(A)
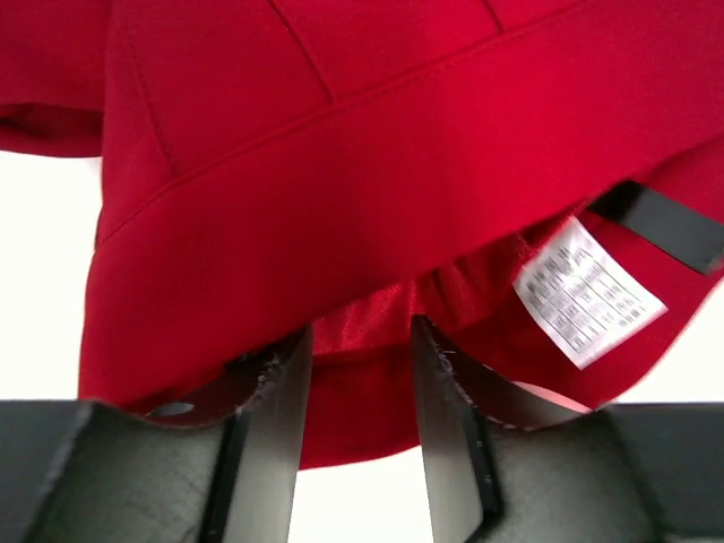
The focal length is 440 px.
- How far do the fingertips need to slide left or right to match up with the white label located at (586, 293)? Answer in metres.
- right by 0.060 m
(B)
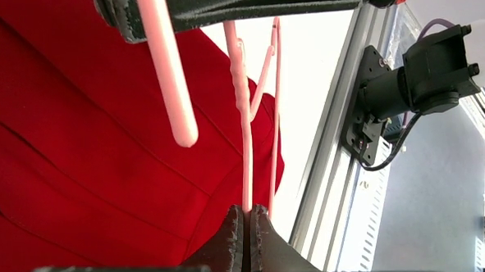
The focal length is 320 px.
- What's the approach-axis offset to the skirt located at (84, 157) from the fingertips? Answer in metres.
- 0.071 m
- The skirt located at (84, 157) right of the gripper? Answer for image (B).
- nope
